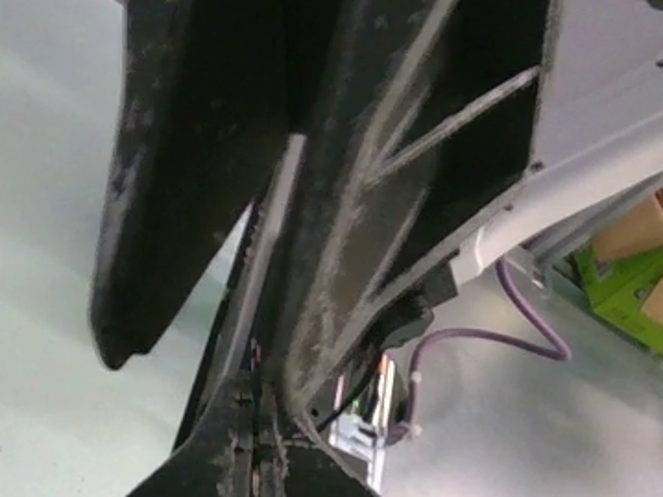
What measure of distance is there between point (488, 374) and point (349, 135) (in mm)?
596

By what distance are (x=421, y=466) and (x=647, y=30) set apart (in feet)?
1.374

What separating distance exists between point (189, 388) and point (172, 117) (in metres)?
0.384

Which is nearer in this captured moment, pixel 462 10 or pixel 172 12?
pixel 172 12

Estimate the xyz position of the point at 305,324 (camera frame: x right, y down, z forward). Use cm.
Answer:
(-0.4, 1.1, 11.0)

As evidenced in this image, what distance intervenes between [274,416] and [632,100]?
15.44 inches

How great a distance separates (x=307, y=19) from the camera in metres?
0.158

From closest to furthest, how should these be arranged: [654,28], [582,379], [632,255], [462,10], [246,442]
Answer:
[246,442], [462,10], [654,28], [582,379], [632,255]

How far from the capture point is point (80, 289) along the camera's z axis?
47.5 centimetres

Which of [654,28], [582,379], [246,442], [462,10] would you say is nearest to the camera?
[246,442]

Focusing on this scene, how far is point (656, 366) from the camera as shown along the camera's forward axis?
88.4cm

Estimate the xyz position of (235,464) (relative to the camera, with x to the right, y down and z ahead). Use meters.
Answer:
(-0.012, 0.026, 0.095)

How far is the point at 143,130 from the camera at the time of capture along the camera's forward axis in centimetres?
12.0

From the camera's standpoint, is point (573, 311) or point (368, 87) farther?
point (573, 311)

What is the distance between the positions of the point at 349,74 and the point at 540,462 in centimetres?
60.0

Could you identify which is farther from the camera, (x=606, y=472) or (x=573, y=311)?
(x=573, y=311)

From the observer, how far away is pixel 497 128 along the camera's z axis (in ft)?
0.502

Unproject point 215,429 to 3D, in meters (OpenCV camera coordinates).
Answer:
(-0.016, 0.025, 0.108)

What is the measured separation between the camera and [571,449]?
69.3cm

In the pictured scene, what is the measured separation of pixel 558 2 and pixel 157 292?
85mm

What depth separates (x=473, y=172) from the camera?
155 millimetres

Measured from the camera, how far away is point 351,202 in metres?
0.114

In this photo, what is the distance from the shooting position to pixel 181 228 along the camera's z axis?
0.426ft
